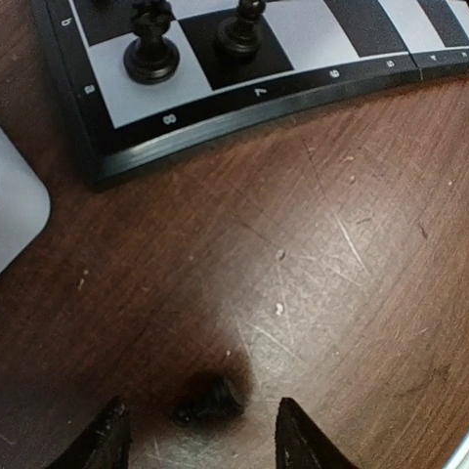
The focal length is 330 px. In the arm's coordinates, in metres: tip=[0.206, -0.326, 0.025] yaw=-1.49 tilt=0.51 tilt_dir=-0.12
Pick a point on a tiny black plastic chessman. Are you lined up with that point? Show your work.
Tiny black plastic chessman: pixel (237, 39)
Going straight down, the gripper lands at: (199, 395)
Gap right in the picture ≈ 0.010 m
Gap up in the picture ≈ 0.119 m
Picture right, in the arm's axes = (cos(yaw), sin(yaw)) = (cos(-1.49), sin(-1.49)) = (0.081, -0.997)
Picture up, in the arm's axes = (-sin(yaw), cos(yaw)) = (0.997, 0.081)
Move = gap right · picture right + gap up · picture up = 0.010 · (0.081, -0.997) + 0.119 · (0.997, 0.081) = (0.119, 0.000) m
Target = tip + move = (0.206, -0.326) + (0.119, 0.000) = (0.325, -0.326) m
Distance to move = √(0.119² + 0.000²) = 0.119 m
Lined up (within 0.02 m)? 0.119 ≥ 0.02, so no
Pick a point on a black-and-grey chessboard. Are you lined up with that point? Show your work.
Black-and-grey chessboard: pixel (329, 51)
Going straight down, the gripper lands at: (199, 395)
Gap right in the picture ≈ 0.046 m
Gap up in the picture ≈ 0.126 m
Picture right, in the arm's axes = (cos(yaw), sin(yaw)) = (cos(-1.49), sin(-1.49)) = (0.081, -0.997)
Picture up, in the arm's axes = (-sin(yaw), cos(yaw)) = (0.997, 0.081)
Move = gap right · picture right + gap up · picture up = 0.046 · (0.081, -0.997) + 0.126 · (0.997, 0.081) = (0.129, -0.036) m
Target = tip + move = (0.206, -0.326) + (0.129, -0.036) = (0.335, -0.362) m
Distance to move = √(0.129² + (-0.036)²) = 0.134 m
Lined up (within 0.02 m)? 0.134 ≥ 0.02, so no
